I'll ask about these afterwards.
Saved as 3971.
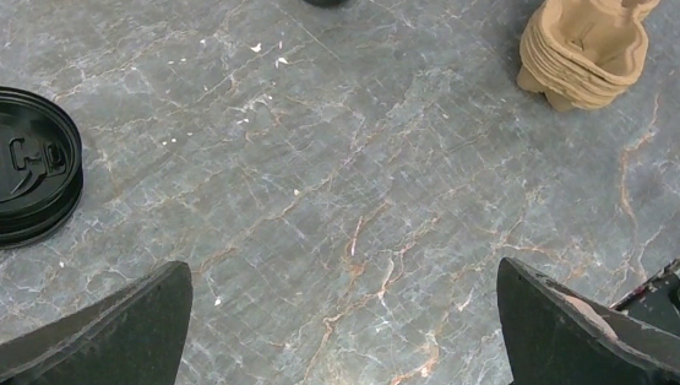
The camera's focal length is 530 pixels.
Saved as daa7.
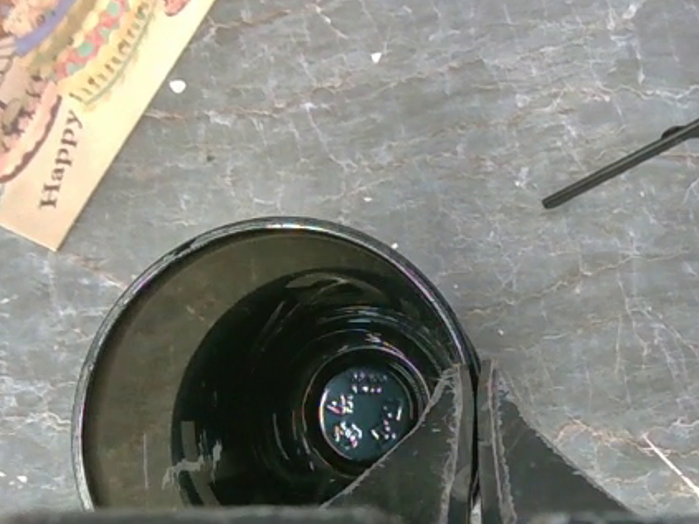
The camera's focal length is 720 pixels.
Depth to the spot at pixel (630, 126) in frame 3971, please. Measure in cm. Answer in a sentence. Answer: The camera is 56.5 cm from the spot at pixel (630, 126) in frame 3971.
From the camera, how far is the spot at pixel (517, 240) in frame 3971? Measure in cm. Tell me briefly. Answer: Depth: 46.5 cm.
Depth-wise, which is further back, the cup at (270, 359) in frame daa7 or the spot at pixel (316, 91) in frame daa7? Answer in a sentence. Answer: The spot at pixel (316, 91) in frame daa7 is more distant.
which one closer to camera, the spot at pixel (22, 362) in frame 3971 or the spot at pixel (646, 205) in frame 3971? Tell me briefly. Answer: The spot at pixel (22, 362) in frame 3971, it seems.
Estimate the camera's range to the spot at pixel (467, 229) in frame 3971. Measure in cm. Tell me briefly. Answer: 45.6 cm, roughly.
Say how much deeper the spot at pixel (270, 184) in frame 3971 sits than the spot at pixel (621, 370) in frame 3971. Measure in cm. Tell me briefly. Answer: Looks like 34.4 cm.
